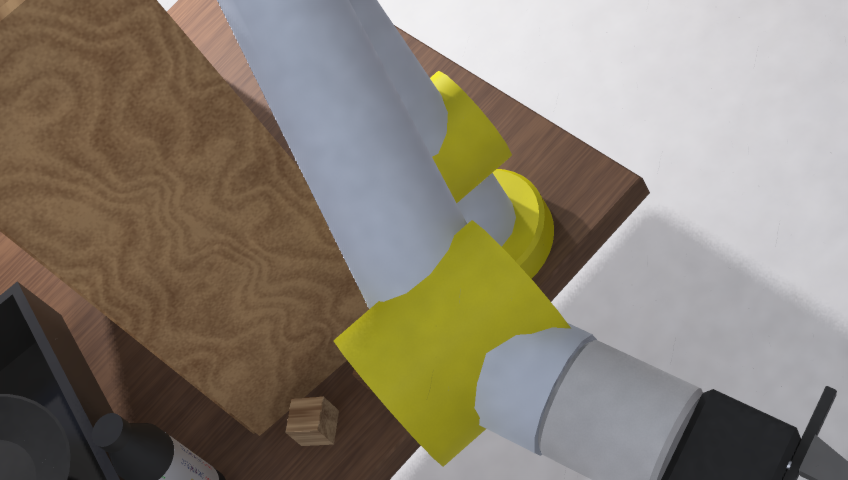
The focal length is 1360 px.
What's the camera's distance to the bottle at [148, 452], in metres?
1.138 metres
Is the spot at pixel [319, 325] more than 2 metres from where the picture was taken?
No
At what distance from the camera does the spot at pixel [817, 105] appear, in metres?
1.955 metres
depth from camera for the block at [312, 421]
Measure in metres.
1.195 metres
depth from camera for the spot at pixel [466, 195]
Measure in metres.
1.140 metres
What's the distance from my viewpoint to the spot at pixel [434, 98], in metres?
1.078 metres
